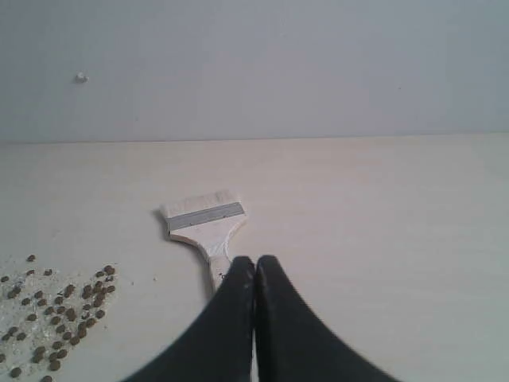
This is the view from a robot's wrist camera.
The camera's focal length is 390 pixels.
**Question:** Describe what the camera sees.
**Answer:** A pale surface meets a plain greyish wall at the back. A light-coloured brush with a wide head lies on the surface, and a scatter of small dark pieces is on the left. The dark tips of a gripper reach in from the bottom.

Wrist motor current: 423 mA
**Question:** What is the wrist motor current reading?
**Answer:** 423 mA

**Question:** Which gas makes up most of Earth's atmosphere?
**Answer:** Nitrogen

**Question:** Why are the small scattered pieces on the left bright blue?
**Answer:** They aren't bright blue; the small scattered pieces are dark brownish.

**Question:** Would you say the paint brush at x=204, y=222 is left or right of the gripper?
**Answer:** Left

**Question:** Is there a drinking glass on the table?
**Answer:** No, there is no drinking glass on the table.

